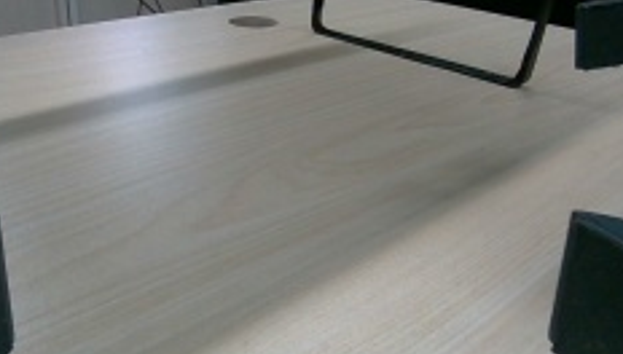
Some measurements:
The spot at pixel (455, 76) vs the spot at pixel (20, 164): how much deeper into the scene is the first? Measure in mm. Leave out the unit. 186
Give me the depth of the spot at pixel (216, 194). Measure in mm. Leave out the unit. 267
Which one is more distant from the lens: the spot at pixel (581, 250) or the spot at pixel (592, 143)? spot at pixel (592, 143)
